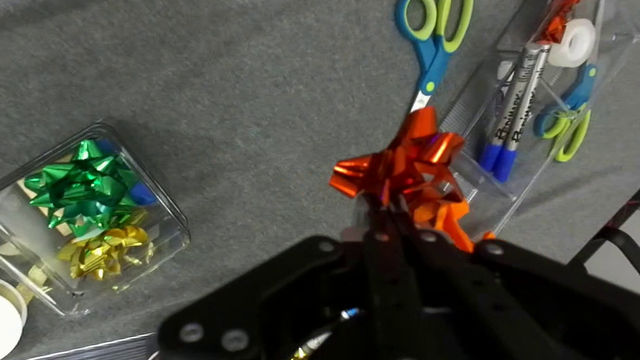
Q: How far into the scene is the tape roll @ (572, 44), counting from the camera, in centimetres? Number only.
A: 46.4
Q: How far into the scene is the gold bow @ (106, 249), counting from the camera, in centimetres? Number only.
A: 27.8
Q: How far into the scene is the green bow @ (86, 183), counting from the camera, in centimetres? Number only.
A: 27.0
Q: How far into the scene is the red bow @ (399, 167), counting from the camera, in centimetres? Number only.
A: 15.8
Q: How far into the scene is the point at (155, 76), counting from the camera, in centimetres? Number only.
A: 33.3
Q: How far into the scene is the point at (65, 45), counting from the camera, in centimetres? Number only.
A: 30.2
